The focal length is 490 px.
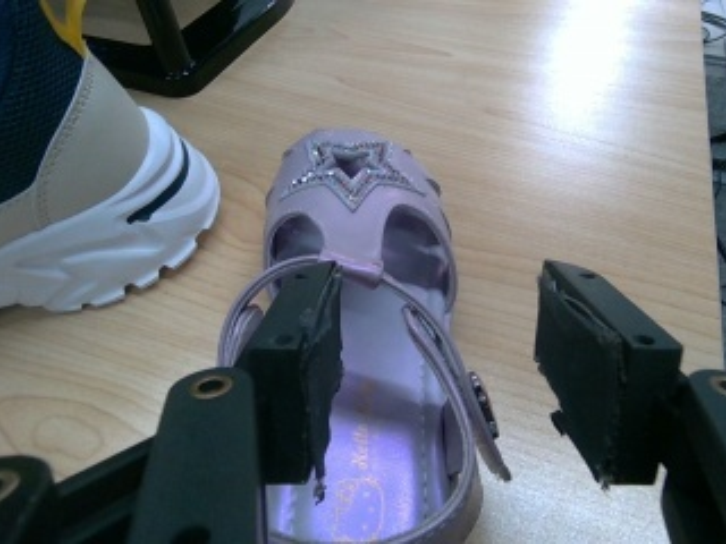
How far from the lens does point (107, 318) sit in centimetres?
19.5

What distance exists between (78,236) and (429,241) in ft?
0.404

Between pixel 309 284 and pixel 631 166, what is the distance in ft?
0.676

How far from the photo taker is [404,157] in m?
0.175

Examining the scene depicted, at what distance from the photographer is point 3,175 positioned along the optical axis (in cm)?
15.5

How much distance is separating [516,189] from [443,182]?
1.35 inches

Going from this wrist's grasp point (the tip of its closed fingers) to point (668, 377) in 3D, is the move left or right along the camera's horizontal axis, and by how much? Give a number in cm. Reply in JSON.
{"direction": "right", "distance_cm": 2.7}

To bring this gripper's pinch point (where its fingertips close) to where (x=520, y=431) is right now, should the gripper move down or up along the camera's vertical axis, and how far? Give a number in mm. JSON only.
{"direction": "down", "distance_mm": 44}

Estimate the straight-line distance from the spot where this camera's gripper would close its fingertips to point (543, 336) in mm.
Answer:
26

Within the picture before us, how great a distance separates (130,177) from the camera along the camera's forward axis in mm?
184

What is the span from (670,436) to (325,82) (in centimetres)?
27.4

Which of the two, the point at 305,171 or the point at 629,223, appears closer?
the point at 305,171

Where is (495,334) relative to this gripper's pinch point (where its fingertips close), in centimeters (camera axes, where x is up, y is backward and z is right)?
(-1.5, -6.9, 3.3)

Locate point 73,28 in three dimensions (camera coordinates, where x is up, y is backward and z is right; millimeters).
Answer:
(78, -163, -92)

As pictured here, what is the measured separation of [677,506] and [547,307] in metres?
0.038

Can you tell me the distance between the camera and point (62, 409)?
17.3 centimetres

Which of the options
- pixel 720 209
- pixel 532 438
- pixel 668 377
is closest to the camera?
pixel 668 377

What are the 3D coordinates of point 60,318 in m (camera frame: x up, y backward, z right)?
(-0.018, -0.197, -0.116)

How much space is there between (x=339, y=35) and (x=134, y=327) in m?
0.240

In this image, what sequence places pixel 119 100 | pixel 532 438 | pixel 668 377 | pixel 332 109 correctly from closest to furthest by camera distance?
pixel 668 377
pixel 532 438
pixel 119 100
pixel 332 109

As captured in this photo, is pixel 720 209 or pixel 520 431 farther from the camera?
pixel 720 209

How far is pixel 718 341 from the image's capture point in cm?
17.1

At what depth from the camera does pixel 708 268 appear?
7.57 inches

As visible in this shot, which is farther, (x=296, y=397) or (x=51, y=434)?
(x=51, y=434)

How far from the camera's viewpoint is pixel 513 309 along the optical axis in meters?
0.187

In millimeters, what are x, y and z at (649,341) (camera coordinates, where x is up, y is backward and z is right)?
(-10, -69, 42)

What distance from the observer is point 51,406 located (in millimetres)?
174
